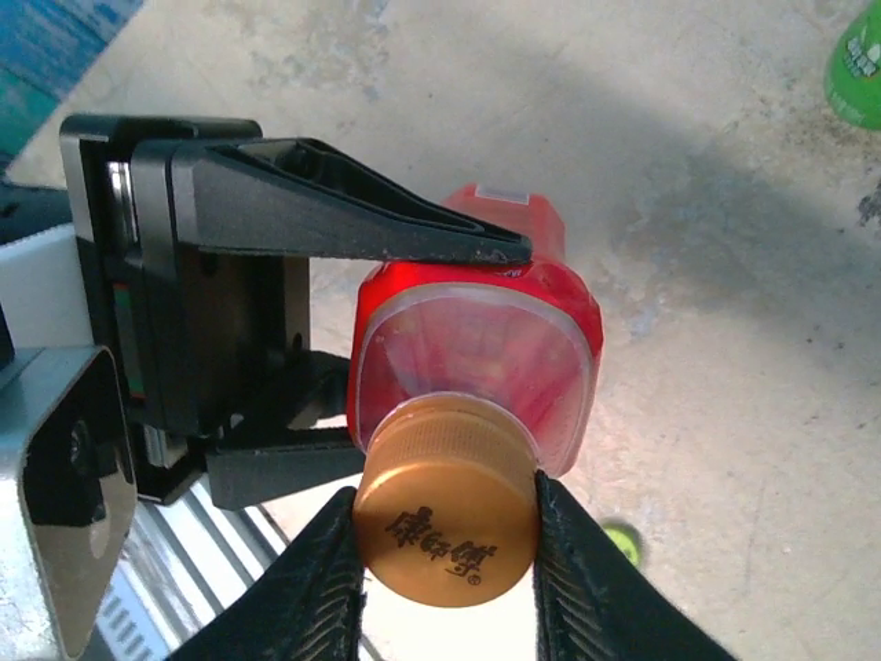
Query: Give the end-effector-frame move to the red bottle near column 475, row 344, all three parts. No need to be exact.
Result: The move that takes the tool tip to the red bottle near column 475, row 344, in its own frame, is 1 cm to the right, 2 cm up and 3 cm forward.
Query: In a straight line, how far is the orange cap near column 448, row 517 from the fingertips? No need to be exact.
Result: Measured at the fingertips, my distance to the orange cap near column 448, row 517 is 1 cm.
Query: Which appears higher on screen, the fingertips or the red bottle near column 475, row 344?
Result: In the picture, the red bottle near column 475, row 344 appears higher than the fingertips.
